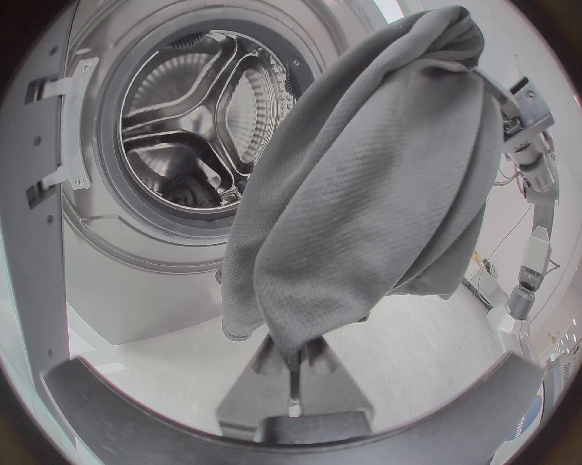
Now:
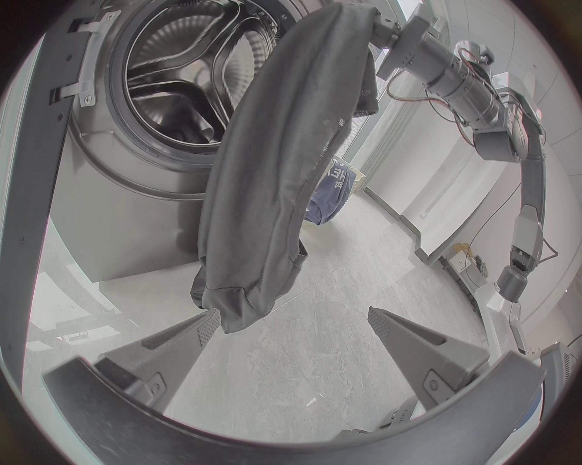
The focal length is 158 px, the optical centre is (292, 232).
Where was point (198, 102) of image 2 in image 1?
[202, 152]
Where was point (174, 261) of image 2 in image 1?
[194, 320]
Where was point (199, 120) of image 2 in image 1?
[203, 166]
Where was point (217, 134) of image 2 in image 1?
[224, 182]
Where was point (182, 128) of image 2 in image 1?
[188, 183]
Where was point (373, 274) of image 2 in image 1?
[387, 300]
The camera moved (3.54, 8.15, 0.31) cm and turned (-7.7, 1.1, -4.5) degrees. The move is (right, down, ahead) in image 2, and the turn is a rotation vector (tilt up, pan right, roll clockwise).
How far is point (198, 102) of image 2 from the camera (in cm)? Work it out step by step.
Match in image 1: (202, 152)
Lens distortion: too large to triangulate
Estimated depth ≈ 32.9 cm
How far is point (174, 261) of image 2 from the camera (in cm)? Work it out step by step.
Match in image 1: (194, 320)
Lens distortion: too large to triangulate
Estimated depth ≈ 34.1 cm
